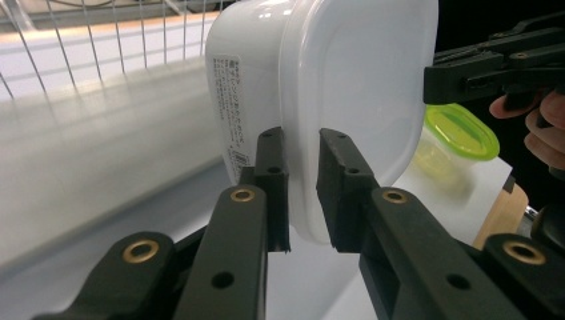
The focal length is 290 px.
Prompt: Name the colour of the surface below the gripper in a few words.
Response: A white or pale grey surface

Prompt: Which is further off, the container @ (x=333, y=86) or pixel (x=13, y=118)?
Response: Pixel (x=13, y=118)

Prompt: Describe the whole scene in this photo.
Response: Black gripper fingers are around the edge of a white plastic container with a printed label on its side, and another black gripper reaches in from the right, where part of a hand can be seen. A clear tub with a bright green lid sits on a pale surface behind. A wire grid runs along the upper left.

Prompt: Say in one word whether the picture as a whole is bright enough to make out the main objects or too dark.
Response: Bright

